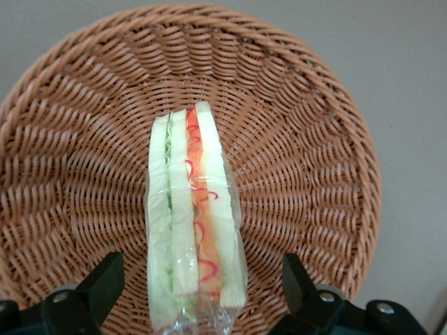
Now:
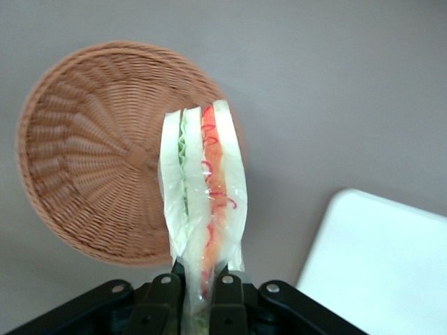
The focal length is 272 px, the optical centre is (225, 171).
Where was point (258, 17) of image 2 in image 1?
[399, 24]
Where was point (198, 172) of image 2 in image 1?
moved
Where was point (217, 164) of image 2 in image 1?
moved
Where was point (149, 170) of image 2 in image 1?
hidden
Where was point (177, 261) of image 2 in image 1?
on the gripper
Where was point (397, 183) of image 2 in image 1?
out of view
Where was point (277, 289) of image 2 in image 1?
on the gripper
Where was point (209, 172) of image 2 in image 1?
moved
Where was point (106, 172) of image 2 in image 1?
[130, 216]
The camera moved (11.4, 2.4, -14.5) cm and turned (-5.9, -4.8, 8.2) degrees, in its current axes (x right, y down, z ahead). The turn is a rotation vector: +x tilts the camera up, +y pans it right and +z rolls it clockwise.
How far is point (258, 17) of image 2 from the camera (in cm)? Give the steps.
Match in image 1: (399, 24)
Lens distortion: small
Corrected for the turn = (399, 24) rotated by (5.9, 4.8, -8.2) degrees = (419, -54)
Parallax in x = 419 - 258 = 161 px
Pixels from centre = 419 - 225 = 194 px
Depth = (focal length · move right - pixels from centre · move ahead) / parallax = (272 · 11.4 - 194 · (-14.5)) / 161 = (3100.8 - (-2813)) / 161 = 5913.8 / 161 = 36.7 cm
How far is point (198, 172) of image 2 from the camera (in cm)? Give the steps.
Match in image 1: it moved, so can't triangulate
Depth ≈ 16.5 cm
